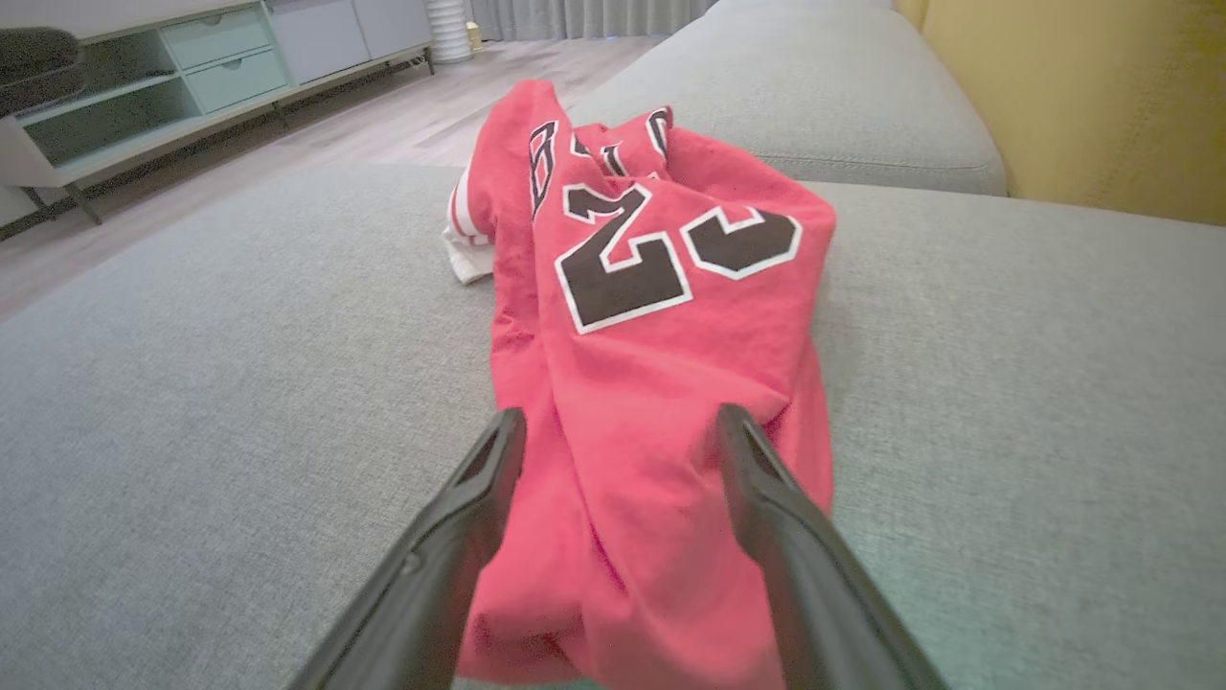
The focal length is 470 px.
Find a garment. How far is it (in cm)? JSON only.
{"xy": [651, 316], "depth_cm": 16.5}
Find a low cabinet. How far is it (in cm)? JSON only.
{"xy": [154, 87], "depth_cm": 164.4}
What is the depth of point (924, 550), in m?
0.139
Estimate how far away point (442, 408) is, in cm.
19.9
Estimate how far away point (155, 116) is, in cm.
172.4
